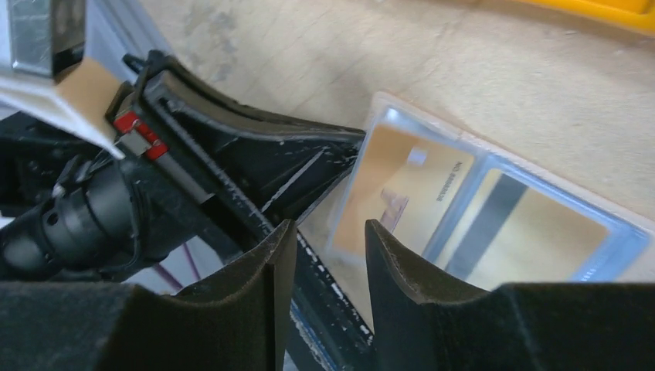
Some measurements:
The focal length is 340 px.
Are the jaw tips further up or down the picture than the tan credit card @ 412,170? down
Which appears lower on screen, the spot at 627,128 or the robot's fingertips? the robot's fingertips
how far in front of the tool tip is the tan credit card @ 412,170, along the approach approximately 0.054 m
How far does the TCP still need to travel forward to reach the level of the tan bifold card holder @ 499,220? approximately 0.016 m
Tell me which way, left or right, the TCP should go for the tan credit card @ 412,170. right
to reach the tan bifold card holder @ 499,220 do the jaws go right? yes
